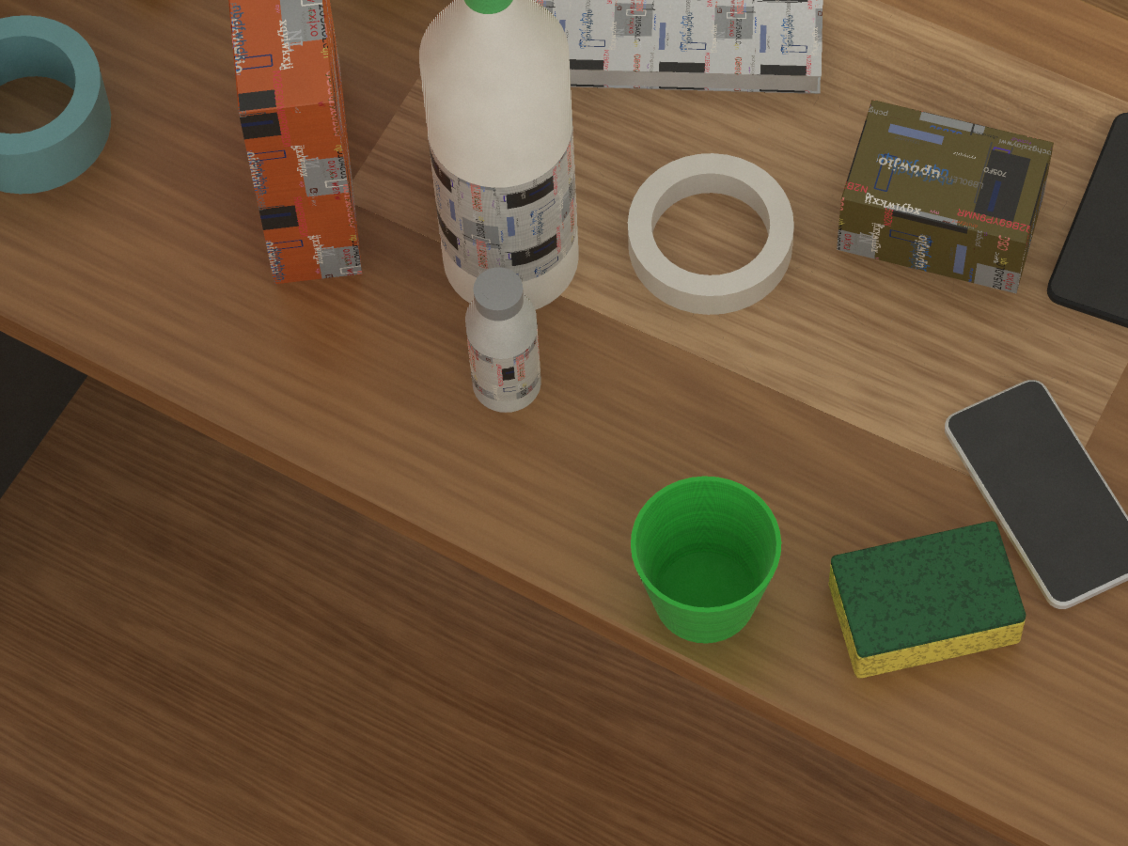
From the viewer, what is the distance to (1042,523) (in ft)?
6.790

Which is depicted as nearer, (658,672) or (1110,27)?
(1110,27)

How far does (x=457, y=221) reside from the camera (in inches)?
81.72

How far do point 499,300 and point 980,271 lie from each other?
1.069ft

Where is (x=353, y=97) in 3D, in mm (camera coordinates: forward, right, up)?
(2238, -140, 216)

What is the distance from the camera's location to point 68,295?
217.4 centimetres

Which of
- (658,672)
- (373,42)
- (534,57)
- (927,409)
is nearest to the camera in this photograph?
(534,57)

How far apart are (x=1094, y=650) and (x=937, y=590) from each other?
10.6 cm

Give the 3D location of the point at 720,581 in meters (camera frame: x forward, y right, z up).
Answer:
(2.063, 0.096, -0.097)

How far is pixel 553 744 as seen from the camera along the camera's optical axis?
2.791 m

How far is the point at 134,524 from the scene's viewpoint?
2896mm

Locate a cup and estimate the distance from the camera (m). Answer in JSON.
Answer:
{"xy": [705, 556], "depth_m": 2.071}

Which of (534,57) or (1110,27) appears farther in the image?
(1110,27)

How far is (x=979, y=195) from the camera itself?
6.935 ft

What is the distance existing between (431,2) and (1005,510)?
53.2 centimetres

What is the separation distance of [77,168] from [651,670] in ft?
2.678

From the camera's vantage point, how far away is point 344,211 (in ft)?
6.902

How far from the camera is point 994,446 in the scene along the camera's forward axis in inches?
82.47
